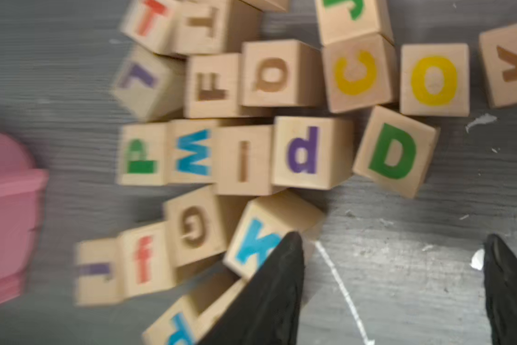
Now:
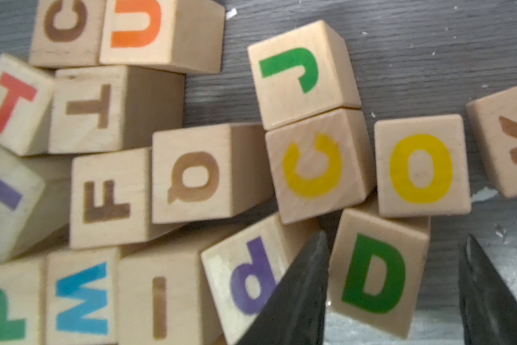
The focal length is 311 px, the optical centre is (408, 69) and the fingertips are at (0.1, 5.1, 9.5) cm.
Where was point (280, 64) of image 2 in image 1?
out of view
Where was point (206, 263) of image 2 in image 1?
[276, 134]
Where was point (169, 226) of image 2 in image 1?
[252, 109]
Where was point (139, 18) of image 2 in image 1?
out of view
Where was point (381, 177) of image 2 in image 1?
[404, 85]
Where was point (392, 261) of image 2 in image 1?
[406, 144]
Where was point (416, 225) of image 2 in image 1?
[427, 122]
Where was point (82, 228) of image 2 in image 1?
[194, 103]
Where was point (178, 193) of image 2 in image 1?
[259, 85]
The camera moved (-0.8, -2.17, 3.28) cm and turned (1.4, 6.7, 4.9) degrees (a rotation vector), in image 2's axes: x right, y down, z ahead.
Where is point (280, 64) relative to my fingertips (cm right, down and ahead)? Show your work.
Match in image 1: out of view, so can't triangulate
Estimated depth ≈ 10.6 cm
Right of the camera = (x − centre x) × depth / focal length = (280 − 408) × 10.6 / 311 = -4.4 cm
Down from the camera = (y − centre y) × depth / focal length = (64 − 69) × 10.6 / 311 = -0.2 cm
Offset = (right, down, depth) − fingertips = (-4.4, -0.2, 10.6) − (0.1, 5.1, 9.5) = (-4.5, -5.3, 1.1) cm
Between the fingers? no
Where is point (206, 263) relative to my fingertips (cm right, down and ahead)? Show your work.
Match in image 1: (276, 134)
Lens distortion: small
With the camera's turn undone = (276, 134) rotated by (-1.4, -6.7, -4.9) degrees = (237, 159)
Disparity in y = 159 − 263 = -104 px
Pixels from centre = 159 − 69 = 90 px
Depth = (focal length × move down − pixels from centre × move ahead) / disparity = (311 × (-2.17) − 90 × 3.28) / (-104) = (-674.87 − 295.2) / (-104) = -970.07 / (-104) = 9.3 cm
Right of the camera ≈ -6.1 cm
Down from the camera ≈ 5.4 cm
Offset = (right, down, depth) − fingertips = (-6.1, 5.4, 9.3) − (0.1, 5.1, 9.5) = (-6.2, 0.3, -0.2) cm
Between the fingers? no
